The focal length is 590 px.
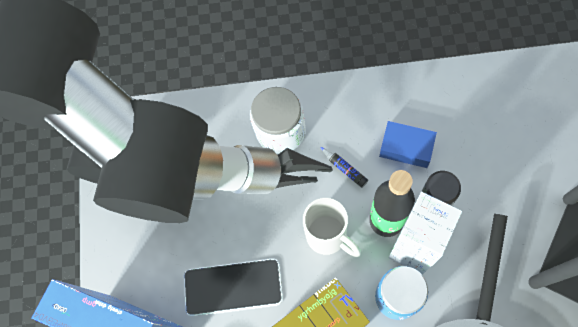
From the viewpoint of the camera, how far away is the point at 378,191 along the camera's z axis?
0.860 m

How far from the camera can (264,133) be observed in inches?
38.38

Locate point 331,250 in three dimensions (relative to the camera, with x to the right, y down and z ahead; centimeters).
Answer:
(6.9, 14.1, 95.6)

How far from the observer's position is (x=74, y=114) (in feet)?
2.141

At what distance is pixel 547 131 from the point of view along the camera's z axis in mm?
1024

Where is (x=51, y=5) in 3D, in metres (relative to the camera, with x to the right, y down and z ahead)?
(-0.250, -0.167, 0.649)

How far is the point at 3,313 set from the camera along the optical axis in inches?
66.04

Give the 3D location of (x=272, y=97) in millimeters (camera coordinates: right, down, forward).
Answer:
(-26, -108, 976)

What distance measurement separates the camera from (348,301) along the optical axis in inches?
34.19

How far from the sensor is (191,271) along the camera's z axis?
3.239ft

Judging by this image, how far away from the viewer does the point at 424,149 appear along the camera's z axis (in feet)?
3.261

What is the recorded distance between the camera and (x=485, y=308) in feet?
2.929
